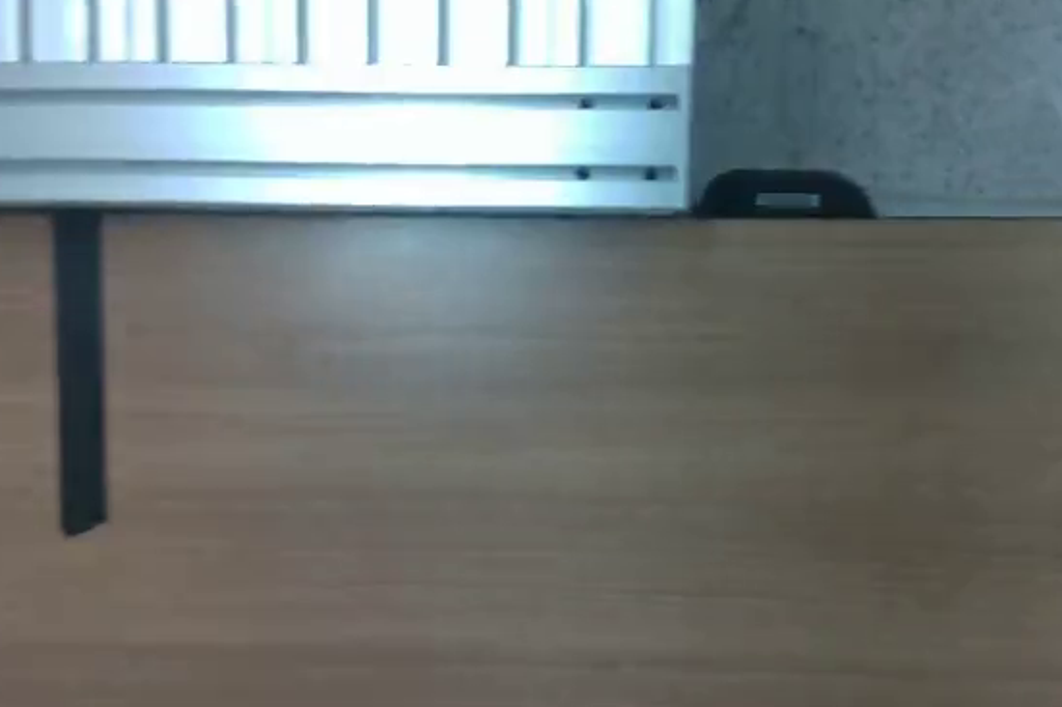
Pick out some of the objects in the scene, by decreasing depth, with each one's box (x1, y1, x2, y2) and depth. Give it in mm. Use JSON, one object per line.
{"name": "black plastic handle", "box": [693, 170, 877, 220], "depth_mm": 876}
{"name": "black tape strip", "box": [52, 211, 108, 537], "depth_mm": 573}

